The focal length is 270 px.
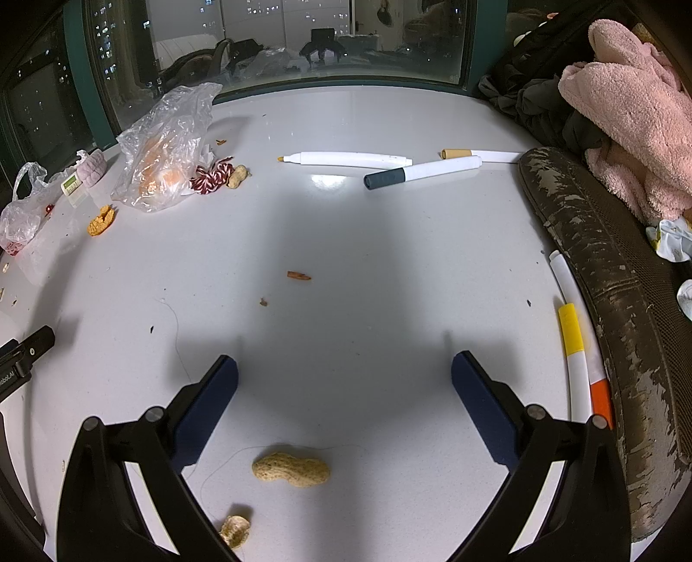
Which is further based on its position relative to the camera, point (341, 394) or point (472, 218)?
point (472, 218)

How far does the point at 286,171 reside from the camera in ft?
0.688

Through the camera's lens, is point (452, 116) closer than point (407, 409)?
No

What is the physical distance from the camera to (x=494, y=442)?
6.6cm

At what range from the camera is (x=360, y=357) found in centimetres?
12.0

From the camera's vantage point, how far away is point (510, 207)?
0.600 ft

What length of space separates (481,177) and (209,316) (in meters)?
0.245

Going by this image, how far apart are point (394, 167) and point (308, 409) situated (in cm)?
18.9

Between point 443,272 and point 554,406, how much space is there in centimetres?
10.2

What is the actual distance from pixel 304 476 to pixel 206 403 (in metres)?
0.047

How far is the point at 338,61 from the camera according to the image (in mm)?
371

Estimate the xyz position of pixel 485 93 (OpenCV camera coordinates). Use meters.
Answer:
(0.284, -0.382, 0.365)

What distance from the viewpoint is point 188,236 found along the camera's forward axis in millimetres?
170

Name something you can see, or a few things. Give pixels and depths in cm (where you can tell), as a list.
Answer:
- peel bag (167, 151): 17.5 cm
- red-white string (212, 175)
- whole peanut (291, 470): 8.5 cm
- broken shell (235, 531)

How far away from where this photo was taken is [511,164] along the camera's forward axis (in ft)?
0.751

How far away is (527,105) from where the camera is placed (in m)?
0.249

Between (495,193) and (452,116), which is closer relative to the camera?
(495,193)

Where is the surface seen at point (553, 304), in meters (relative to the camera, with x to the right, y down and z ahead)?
(0.135, 0.012, 0.130)
